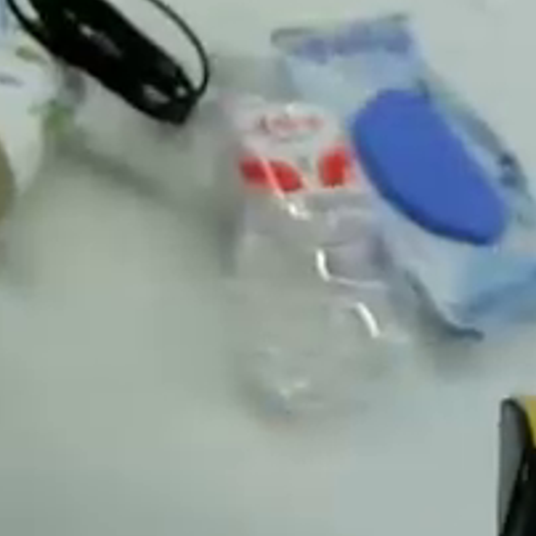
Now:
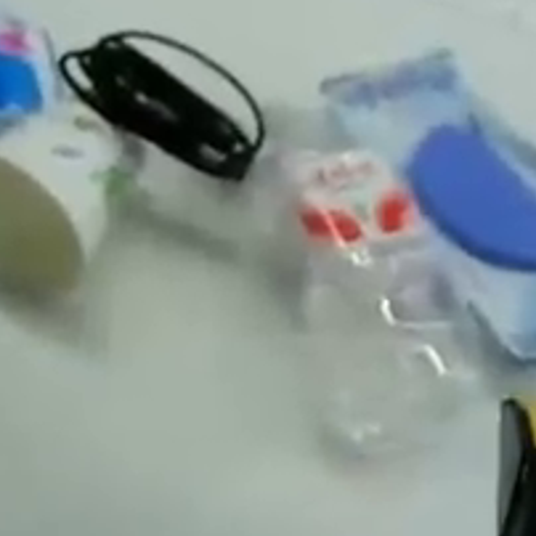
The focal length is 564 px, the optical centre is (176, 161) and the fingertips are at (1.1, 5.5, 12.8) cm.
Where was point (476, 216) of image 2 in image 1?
[419, 183]
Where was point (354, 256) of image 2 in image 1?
[292, 207]
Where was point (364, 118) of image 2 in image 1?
[313, 71]
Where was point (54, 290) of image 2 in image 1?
out of view
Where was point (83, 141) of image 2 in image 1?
[24, 71]
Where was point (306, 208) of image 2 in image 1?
[246, 155]
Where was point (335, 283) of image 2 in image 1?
[271, 233]
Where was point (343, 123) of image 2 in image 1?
[291, 74]
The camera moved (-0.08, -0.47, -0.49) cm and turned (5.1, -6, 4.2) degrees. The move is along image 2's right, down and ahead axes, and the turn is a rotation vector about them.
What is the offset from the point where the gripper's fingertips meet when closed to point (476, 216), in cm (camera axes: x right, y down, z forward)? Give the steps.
Same point in image 1: (419, 183)
Lens distortion: too large to triangulate
Estimated depth ≈ 25.5 cm
Right of the camera ≈ 15.1 cm
Down from the camera ≈ 2.8 cm
Offset = (right, down, depth) - fingertips = (15.1, 2.8, 25.5) - (1.1, 5.5, 12.8) = (14.0, -2.7, 12.7) cm
Between the fingers? no
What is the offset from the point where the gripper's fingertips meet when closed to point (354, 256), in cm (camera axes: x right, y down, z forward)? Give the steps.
Same point in image 1: (292, 207)
Lens distortion: small
Corrected for the turn = (292, 207) rotated by (-5.1, 6, -4.2) degrees = (362, 249)
Disparity in x = 362 - 354 = 8 px, too small to triangulate
Estimated depth ≈ 19.6 cm
Right of the camera ≈ 6.5 cm
Down from the camera ≈ 3.4 cm
Offset = (right, down, depth) - fingertips = (6.5, 3.4, 19.6) - (1.1, 5.5, 12.8) = (5.4, -2.1, 6.8) cm
Between the fingers? no
